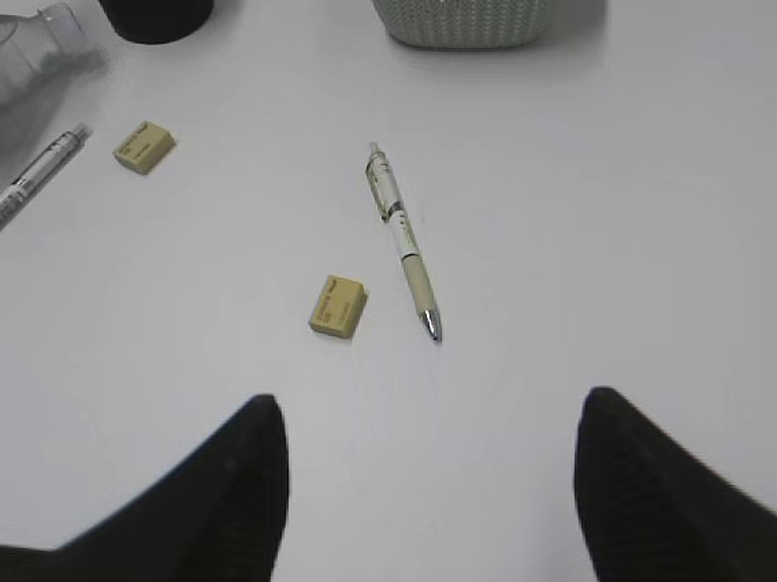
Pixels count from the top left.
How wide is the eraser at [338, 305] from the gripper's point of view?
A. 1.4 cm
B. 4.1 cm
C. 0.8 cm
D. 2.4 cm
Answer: D.
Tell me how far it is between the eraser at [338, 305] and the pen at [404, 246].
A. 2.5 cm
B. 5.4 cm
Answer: B.
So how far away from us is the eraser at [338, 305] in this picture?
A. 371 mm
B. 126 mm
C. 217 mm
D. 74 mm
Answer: A.
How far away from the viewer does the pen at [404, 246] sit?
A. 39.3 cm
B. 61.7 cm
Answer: A.
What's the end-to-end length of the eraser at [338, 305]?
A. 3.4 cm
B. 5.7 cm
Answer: A.
